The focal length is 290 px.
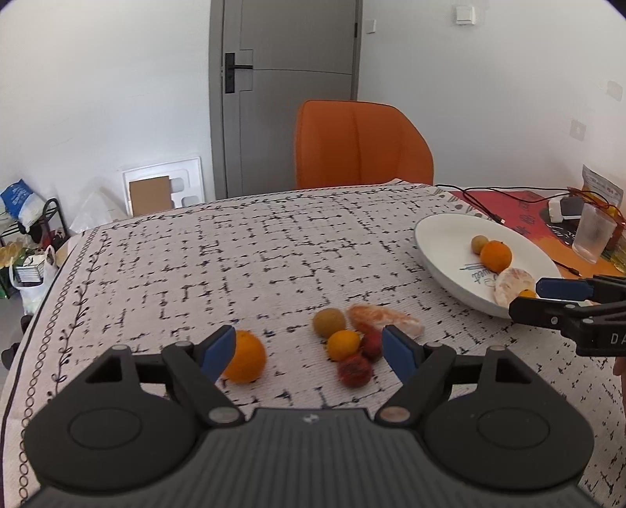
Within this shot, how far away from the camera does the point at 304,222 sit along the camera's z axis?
0.399 metres

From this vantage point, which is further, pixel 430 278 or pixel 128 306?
pixel 430 278

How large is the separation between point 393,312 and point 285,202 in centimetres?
28.5

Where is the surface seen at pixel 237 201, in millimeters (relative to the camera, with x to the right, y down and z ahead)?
(-119, -97, 461)

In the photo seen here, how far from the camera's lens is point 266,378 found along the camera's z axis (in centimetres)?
20.1

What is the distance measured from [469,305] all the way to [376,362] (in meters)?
0.117

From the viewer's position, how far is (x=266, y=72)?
1.339 m

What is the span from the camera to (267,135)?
1.541 m

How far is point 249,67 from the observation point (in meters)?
1.291

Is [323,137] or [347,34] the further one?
[347,34]

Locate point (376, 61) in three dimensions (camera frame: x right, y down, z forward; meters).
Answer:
(0.372, -1.109, 1.315)

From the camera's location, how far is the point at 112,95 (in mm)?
1081

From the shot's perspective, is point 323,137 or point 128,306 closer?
point 128,306

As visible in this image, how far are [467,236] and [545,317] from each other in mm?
238

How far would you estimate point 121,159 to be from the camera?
4.234 feet

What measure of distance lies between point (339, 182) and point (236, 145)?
3.278 ft

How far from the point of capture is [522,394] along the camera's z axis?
0.056 m
